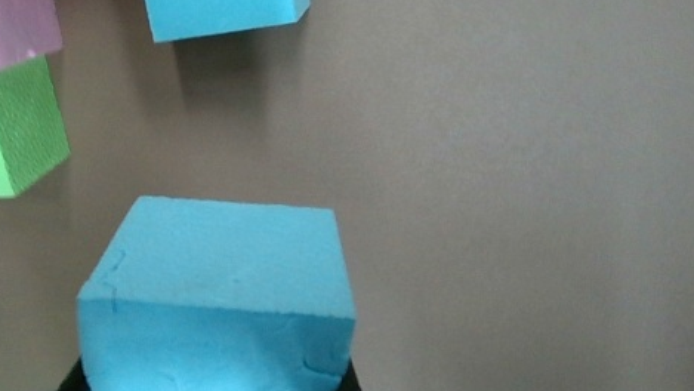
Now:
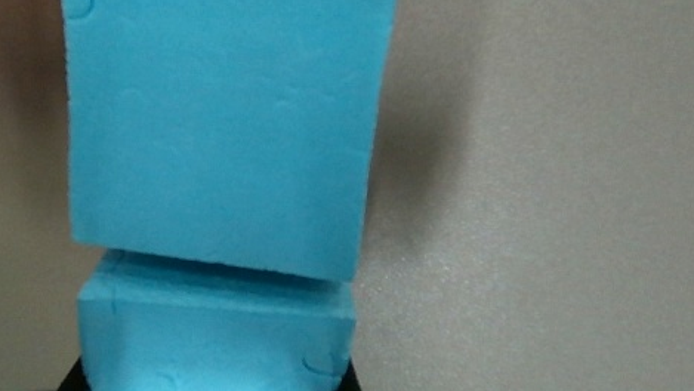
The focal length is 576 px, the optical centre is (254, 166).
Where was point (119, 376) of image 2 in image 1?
moved
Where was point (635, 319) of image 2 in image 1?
[495, 44]
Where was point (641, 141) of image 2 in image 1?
out of view
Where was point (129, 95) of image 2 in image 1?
out of view
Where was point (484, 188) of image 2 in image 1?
out of view
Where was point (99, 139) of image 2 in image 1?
out of view
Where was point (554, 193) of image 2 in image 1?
out of view
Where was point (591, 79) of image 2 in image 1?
out of view
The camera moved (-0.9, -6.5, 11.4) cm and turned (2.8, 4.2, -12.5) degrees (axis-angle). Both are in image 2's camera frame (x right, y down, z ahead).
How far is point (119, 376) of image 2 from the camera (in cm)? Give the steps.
Same point in image 1: it moved, so can't triangulate
Depth: about 12.4 cm
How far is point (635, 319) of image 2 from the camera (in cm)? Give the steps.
Same point in image 1: (495, 44)
Lens distortion: small
Without the rotation = (495, 44) rotated by (-2.8, -4.2, 12.5) degrees = (462, 124)
Shift in y = 124 - 319 = -195 px
Pixels from centre = 124 - 166 = -42 px
Depth = (focal length * move down - pixels from centre * move ahead) / shift = (576 * (-6.5) - (-42) * 11.4) / (-195) = (-3744 - (-478.8)) / (-195) = -3265.2 / (-195) = 16.7 cm
